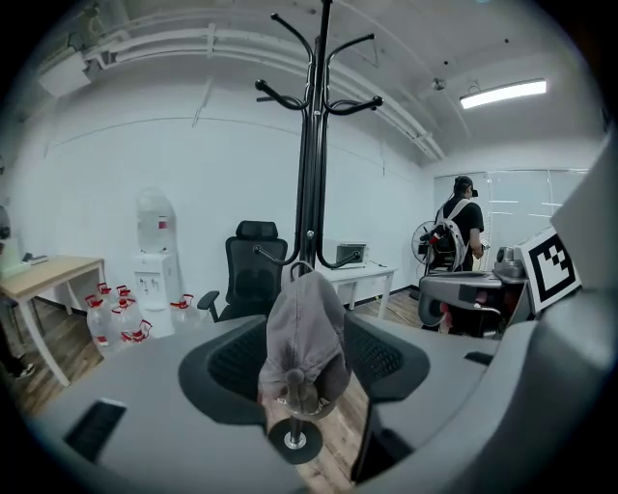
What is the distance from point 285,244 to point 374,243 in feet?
4.66

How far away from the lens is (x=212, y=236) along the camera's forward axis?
125.5cm

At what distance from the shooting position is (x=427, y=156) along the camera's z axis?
236.8cm

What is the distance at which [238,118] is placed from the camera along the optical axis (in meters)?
1.15

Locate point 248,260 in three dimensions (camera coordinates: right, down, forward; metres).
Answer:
(-0.519, 0.141, 1.216)

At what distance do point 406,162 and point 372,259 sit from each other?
1.99m

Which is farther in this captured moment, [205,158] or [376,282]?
[376,282]

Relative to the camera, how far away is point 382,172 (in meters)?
2.01

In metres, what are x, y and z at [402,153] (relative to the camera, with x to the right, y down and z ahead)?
(1.745, -1.698, 2.193)

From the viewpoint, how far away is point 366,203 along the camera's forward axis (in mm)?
1924

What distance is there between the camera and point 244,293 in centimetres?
119.2

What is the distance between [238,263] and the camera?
3.924 feet

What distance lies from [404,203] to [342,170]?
1.43 metres

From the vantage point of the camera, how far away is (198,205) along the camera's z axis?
3.801ft

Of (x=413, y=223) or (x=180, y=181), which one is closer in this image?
(x=180, y=181)

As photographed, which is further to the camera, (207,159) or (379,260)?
(379,260)

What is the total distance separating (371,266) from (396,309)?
119.1cm
